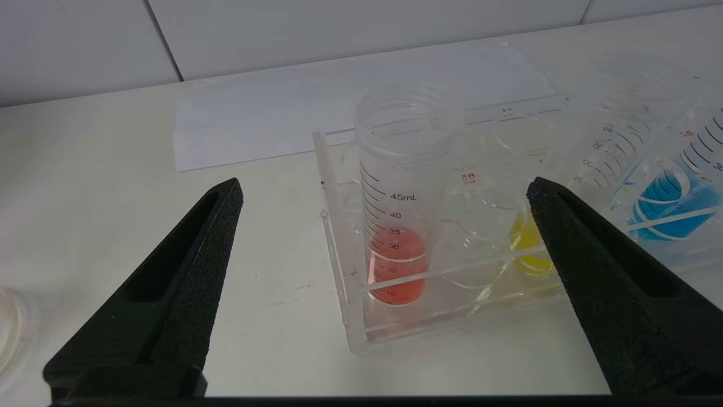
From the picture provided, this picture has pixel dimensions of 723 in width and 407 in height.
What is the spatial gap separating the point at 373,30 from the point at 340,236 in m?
0.21

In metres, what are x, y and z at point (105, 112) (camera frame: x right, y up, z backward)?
(-0.209, 0.073, -0.298)

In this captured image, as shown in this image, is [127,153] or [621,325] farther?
[127,153]

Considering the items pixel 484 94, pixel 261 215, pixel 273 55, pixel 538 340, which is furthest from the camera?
pixel 273 55

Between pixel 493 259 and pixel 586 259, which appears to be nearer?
pixel 586 259

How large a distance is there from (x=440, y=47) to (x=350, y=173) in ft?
0.58

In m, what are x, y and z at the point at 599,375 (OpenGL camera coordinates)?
(0.118, -0.085, -0.176)

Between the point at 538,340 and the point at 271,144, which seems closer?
the point at 538,340

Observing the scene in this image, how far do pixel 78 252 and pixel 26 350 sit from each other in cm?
5.7

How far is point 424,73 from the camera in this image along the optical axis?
0.32m

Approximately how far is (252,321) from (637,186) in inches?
8.52

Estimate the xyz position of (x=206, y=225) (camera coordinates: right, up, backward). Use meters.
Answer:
(-0.039, -0.006, -0.093)

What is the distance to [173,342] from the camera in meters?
0.07

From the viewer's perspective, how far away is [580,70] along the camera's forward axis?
12.69 inches

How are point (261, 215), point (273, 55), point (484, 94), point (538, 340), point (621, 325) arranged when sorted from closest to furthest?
point (621, 325)
point (538, 340)
point (261, 215)
point (484, 94)
point (273, 55)

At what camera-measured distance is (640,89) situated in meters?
0.31

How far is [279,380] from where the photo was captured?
176 mm

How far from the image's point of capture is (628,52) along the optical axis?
1.117 feet

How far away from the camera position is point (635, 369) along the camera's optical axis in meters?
0.07

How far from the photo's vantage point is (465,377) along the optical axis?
0.18 metres

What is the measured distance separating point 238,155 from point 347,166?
3.14 inches

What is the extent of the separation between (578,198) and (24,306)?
10.71 inches

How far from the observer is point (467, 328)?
19.0 centimetres
